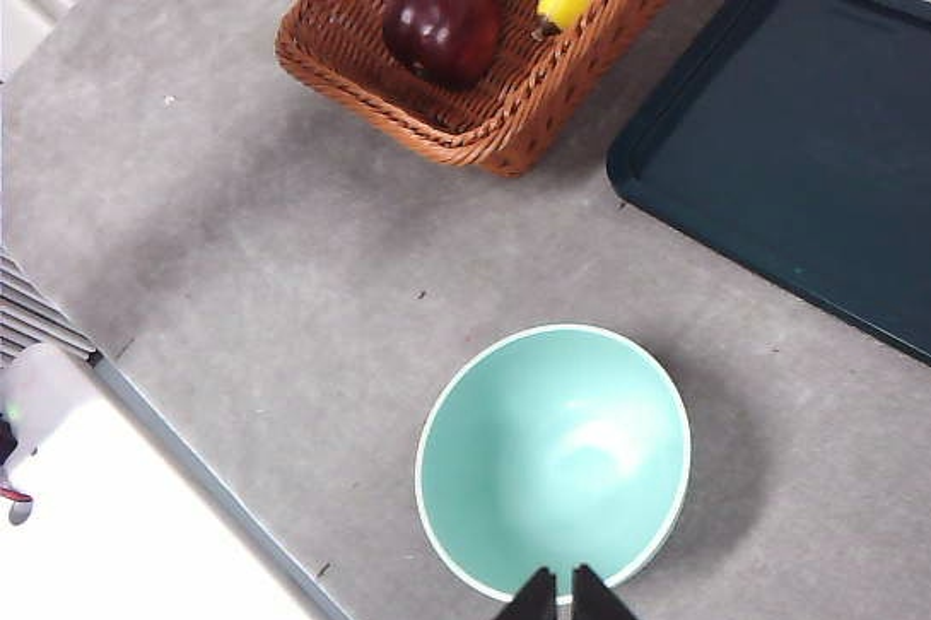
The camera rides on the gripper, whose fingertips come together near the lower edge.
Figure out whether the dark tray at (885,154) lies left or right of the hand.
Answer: Horizontally, the dark tray at (885,154) is offset from the gripper to the right.
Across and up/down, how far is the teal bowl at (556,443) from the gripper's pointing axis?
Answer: Aligning the claw with the teal bowl at (556,443) in the gripper's own frame takes 0.3 centimeters to the left and 7.8 centimeters down.
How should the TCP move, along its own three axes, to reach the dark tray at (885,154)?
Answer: Measured from the fingertips in the gripper frame, the dark tray at (885,154) lies 15.5 centimeters to the right, 5.1 centimeters up and 28.5 centimeters forward.
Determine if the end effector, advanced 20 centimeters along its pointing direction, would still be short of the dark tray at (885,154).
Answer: Yes
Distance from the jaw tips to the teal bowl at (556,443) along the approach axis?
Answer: Projected onto the approach axis, the distance from the fingertips to the teal bowl at (556,443) comes to 23.5 centimeters.
